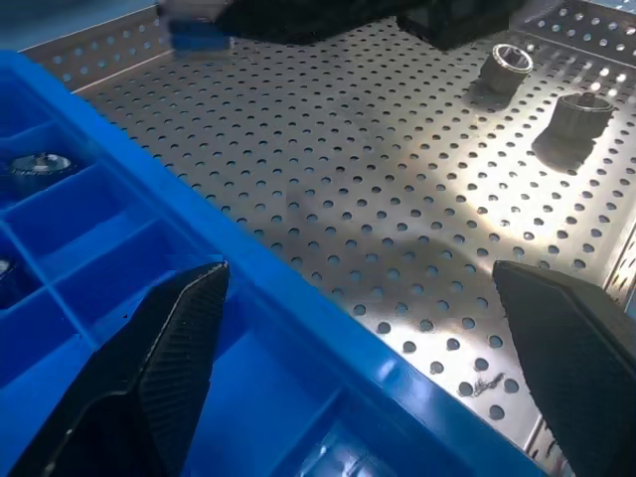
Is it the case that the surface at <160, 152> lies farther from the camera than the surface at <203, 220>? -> yes
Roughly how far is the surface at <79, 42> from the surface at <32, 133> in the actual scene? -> Around 130 millimeters.
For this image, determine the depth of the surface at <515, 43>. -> Depth: 371 millimeters.
